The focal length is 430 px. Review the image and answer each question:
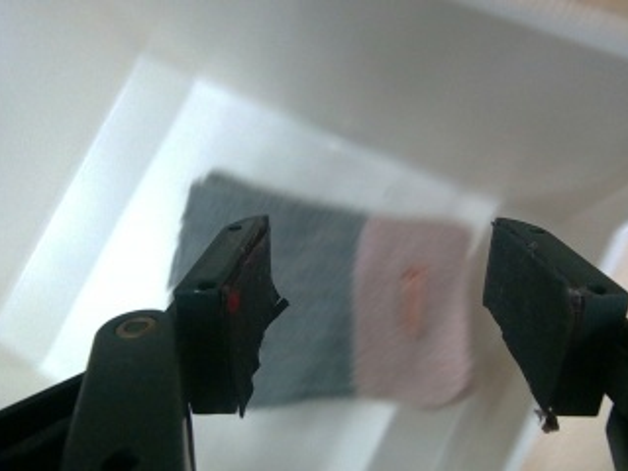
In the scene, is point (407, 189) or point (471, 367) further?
point (407, 189)

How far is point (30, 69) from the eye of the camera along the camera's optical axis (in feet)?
0.757

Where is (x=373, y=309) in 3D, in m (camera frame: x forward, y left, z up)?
(0.219, -0.031, -0.038)

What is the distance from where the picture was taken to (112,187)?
272 mm

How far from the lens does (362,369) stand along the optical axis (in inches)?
8.48

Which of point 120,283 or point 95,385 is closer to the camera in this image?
point 95,385

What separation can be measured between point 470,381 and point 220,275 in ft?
0.552

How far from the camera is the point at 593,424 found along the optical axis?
192 mm

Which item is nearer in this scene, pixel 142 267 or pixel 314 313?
pixel 314 313

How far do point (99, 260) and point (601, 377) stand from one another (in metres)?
0.264

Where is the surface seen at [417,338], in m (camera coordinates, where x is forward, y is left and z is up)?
(0.212, -0.052, -0.052)

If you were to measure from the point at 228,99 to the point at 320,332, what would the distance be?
15.3cm

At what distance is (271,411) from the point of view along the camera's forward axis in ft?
0.731

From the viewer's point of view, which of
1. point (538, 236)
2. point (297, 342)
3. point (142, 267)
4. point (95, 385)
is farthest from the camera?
point (142, 267)

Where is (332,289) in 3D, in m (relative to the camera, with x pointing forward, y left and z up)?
(0.225, -0.010, -0.029)

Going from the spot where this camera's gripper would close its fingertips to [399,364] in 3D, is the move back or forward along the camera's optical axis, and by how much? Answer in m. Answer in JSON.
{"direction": "forward", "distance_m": 0.100}

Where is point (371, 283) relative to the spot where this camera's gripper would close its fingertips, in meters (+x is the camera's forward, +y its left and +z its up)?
(0.110, -0.013, -0.019)

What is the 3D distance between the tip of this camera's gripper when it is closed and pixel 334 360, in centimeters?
12.2

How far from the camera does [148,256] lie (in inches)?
10.10

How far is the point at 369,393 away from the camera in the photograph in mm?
213

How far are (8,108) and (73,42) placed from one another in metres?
0.051

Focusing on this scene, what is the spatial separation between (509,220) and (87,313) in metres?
0.246

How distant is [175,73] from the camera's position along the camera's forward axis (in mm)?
280

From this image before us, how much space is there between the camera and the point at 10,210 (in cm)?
25.3

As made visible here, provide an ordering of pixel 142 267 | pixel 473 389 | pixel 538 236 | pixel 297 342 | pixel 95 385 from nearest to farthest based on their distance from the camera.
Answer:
pixel 95 385
pixel 538 236
pixel 473 389
pixel 297 342
pixel 142 267

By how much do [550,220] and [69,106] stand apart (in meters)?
0.275

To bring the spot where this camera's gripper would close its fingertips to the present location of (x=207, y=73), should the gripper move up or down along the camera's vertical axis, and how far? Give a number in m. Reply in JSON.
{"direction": "up", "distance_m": 0.104}
